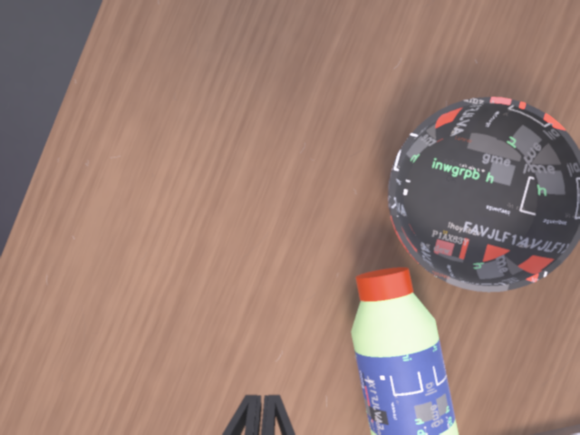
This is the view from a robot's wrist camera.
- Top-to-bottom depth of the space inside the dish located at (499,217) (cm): 3.0 cm
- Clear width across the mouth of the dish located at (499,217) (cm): 9.8 cm
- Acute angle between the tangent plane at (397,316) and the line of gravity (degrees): 61 degrees
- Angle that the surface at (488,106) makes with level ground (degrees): 83 degrees
